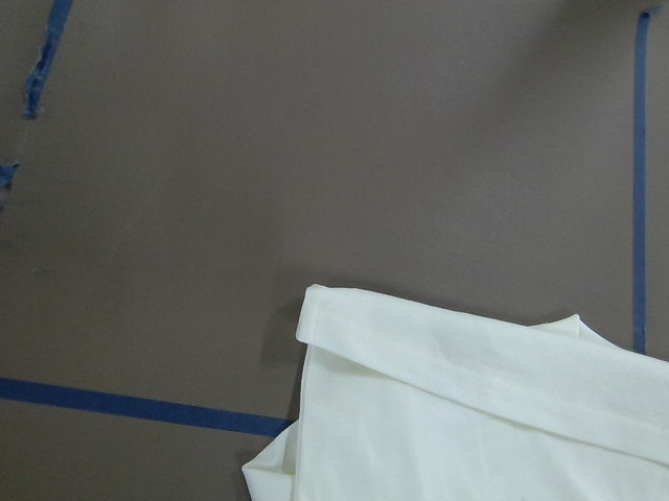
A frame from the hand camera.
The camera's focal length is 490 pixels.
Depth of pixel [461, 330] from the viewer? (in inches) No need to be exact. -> 11 inches
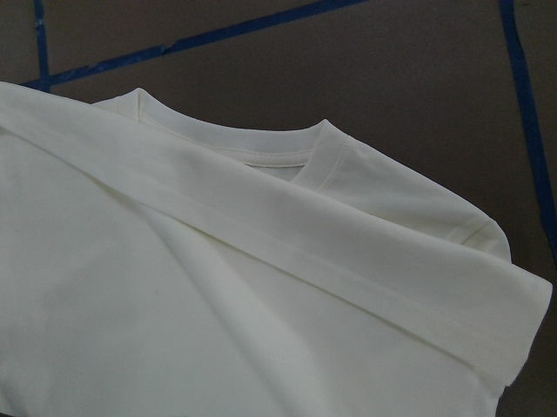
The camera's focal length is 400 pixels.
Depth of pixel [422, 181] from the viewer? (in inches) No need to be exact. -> 11 inches
